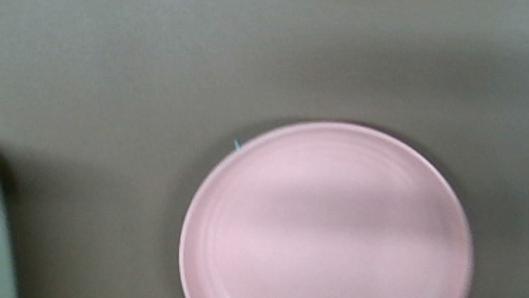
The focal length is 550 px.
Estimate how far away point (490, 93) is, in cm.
36.1
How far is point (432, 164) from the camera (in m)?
0.375
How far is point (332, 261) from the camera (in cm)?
39.9
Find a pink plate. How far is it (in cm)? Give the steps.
Location: (325, 242)
Edges: (179, 257), (471, 257)
Apparent size = 471 - 179 = 292 px
Physical size ≈ 20.5 cm
Depth = focal length × physical size / apparent size = 550 × 20.5 / 292 = 38.6 cm
